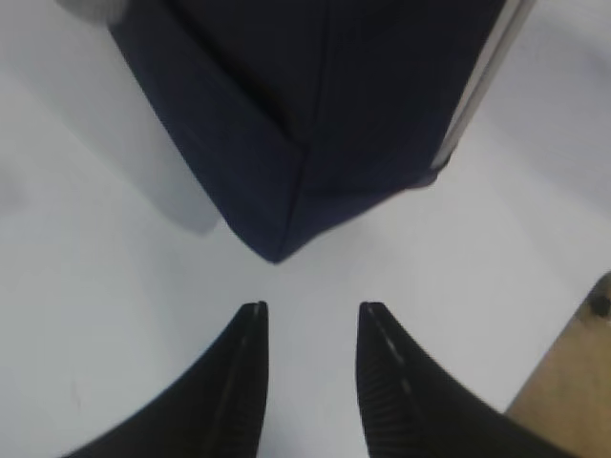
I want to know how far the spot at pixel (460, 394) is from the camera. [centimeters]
~7.8 centimetres.
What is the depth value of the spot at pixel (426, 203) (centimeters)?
~35.9 centimetres.
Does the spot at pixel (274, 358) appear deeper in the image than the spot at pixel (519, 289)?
No.
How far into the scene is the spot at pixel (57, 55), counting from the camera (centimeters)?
~31.4 centimetres.
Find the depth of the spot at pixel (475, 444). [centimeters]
~6.3 centimetres.
